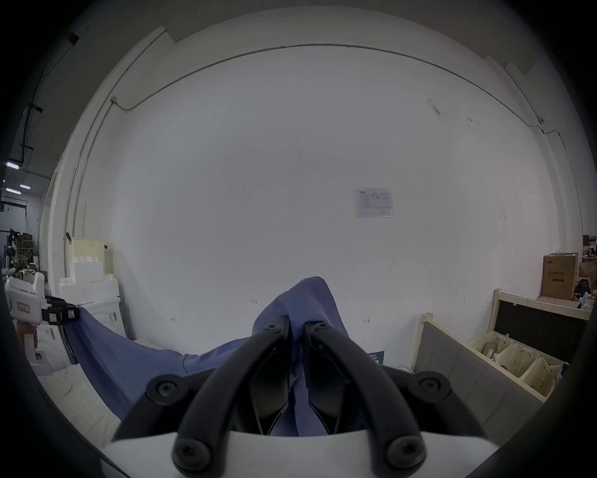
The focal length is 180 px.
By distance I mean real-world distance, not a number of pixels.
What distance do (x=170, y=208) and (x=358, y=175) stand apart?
1208mm

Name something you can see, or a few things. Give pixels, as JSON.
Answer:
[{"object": "cardboard box", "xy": [559, 275]}]

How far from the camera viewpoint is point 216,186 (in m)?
0.961

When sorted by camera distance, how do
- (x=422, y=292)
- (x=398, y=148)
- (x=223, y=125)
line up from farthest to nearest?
1. (x=223, y=125)
2. (x=398, y=148)
3. (x=422, y=292)

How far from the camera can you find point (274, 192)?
0.928 m

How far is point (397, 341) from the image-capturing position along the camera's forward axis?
0.818 metres

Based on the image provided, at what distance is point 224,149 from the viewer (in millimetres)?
972

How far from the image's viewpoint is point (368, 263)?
867 mm

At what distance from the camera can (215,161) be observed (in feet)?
3.190

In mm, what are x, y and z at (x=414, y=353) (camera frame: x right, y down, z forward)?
(678, 671, 751)

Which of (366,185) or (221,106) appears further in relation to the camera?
(221,106)

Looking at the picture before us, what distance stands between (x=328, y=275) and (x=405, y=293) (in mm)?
459

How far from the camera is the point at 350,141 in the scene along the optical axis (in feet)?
2.985

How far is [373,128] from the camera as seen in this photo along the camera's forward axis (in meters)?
0.902

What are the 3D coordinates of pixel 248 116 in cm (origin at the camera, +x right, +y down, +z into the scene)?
(-33.9, -82.3, 97.4)

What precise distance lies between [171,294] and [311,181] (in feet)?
3.767

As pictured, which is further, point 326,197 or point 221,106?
point 221,106

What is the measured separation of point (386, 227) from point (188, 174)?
1.271m
